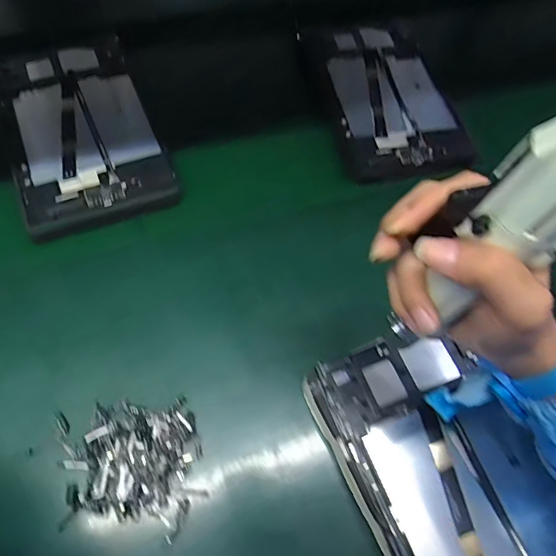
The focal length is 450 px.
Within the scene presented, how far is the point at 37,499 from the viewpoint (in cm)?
32.6

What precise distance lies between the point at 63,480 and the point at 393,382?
0.275 m

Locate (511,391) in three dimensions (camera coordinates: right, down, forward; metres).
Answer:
(0.146, 0.071, 0.288)

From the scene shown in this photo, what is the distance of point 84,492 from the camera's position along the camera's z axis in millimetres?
334

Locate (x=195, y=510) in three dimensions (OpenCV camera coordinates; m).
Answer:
(-0.064, 0.181, 0.343)

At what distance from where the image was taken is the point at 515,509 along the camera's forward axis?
34.8 centimetres

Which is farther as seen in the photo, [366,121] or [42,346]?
[366,121]

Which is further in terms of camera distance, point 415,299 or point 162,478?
point 162,478

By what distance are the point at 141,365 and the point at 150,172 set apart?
198 mm

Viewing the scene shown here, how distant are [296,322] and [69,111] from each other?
34.1cm

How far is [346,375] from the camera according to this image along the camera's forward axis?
376mm

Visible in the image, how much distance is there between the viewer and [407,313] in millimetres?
259

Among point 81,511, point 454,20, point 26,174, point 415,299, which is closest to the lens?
point 415,299

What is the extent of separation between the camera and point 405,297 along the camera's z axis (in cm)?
25.7

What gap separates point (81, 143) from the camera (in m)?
0.469

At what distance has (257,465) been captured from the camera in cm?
36.3

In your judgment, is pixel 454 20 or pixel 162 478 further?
pixel 454 20

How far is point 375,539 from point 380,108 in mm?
452

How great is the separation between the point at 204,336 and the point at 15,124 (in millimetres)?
315

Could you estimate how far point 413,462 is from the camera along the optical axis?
36.5 centimetres

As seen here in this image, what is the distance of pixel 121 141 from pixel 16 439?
0.305 m

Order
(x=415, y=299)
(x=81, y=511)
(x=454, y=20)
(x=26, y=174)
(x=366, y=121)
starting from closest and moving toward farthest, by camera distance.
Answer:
(x=415, y=299) → (x=81, y=511) → (x=26, y=174) → (x=366, y=121) → (x=454, y=20)

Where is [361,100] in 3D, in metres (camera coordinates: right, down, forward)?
(0.099, -0.212, 0.543)
